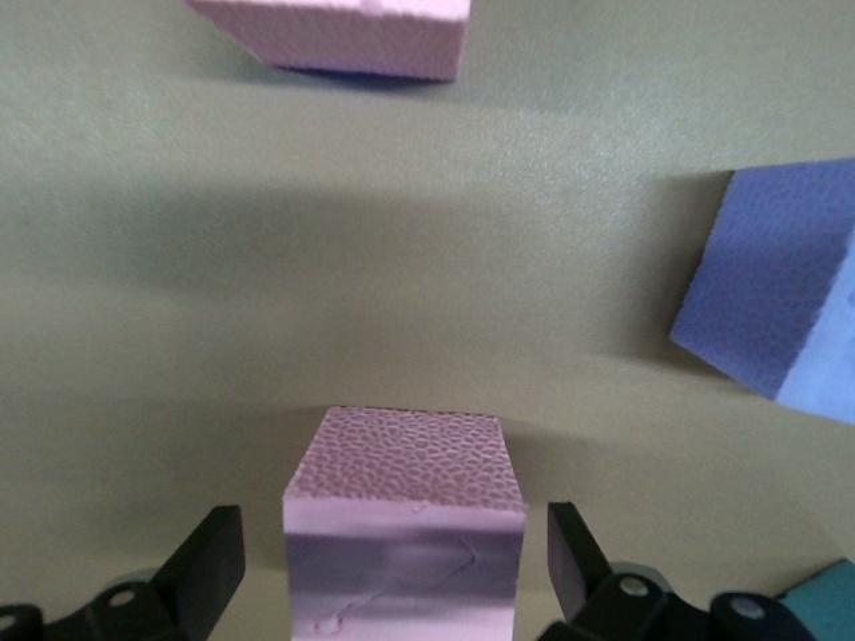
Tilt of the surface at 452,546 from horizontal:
1°
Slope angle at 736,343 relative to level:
88°
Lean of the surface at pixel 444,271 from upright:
90°
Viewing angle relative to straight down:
13°
